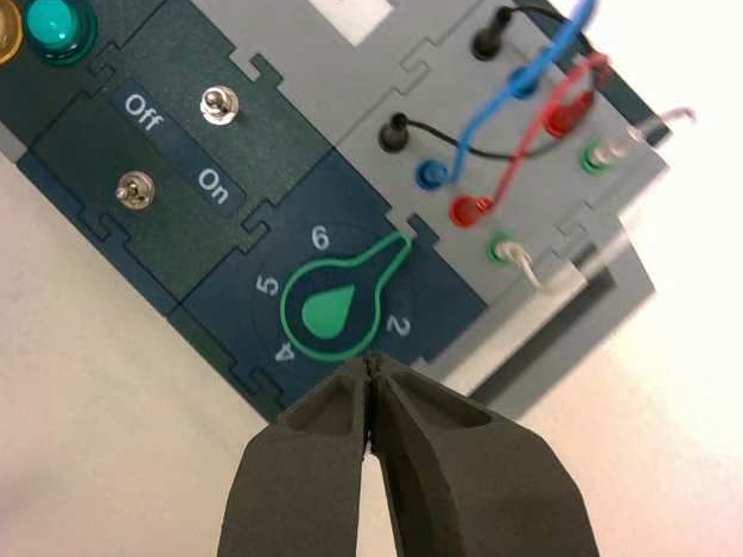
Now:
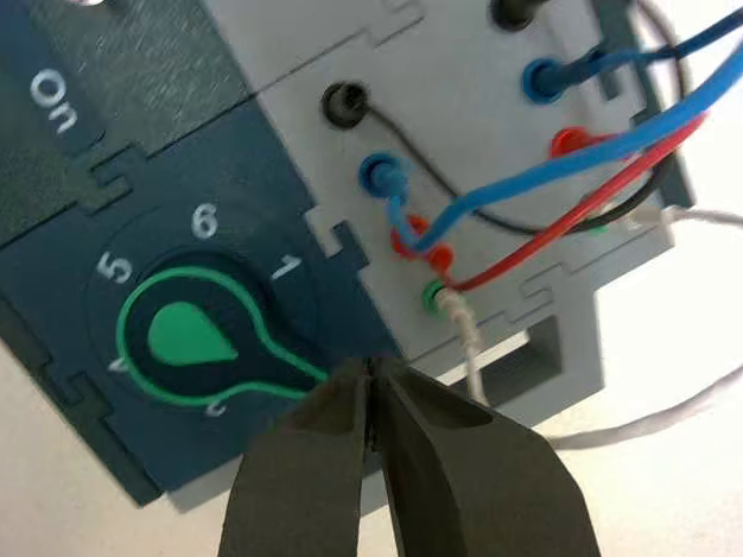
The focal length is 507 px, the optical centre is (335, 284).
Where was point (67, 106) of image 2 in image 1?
[221, 186]
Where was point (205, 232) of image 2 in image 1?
[322, 244]
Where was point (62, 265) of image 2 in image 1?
[233, 291]
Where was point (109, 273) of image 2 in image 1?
[265, 289]
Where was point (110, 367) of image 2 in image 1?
[277, 358]
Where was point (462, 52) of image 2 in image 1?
[462, 82]
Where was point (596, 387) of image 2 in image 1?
[649, 292]
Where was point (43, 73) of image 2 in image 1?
[204, 171]
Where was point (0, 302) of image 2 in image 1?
[197, 327]
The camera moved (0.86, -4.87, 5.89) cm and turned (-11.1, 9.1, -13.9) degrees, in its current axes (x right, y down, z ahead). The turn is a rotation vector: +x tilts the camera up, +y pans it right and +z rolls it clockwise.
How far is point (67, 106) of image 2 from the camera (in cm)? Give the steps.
Match in image 1: (221, 186)
Lens distortion: small
Corrected for the turn = (221, 186) rotated by (11.1, -9.1, 13.9) degrees = (166, 33)
Parallax in x = 166 − 67 = 99 px
Pixels from centre = 166 − 335 = -169 px
Depth = (focal length × move right − pixels from centre × move ahead) ÷ parallax = (507 × 0.86 − (-169) × 5.89) ÷ 99 = (436.02 − (-995.41)) ÷ 99 = 1431.43 ÷ 99 = 14.5 cm
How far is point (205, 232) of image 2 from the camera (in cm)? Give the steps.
Match in image 1: (322, 244)
Lens distortion: small
Corrected for the turn = (322, 244) rotated by (11.1, -9.1, 13.9) degrees = (262, 130)
Parallax in y = 130 − 232 = -102 px
Pixels from centre = 130 − 284 = -154 px
Depth = (focal length × move down − pixels from centre × move ahead) ÷ parallax = (507 × (-4.87) − (-154) × 5.89) ÷ (-102) = (-2469.09 − (-907.06)) ÷ (-102) = -1562.03 ÷ (-102) = 15.3 cm
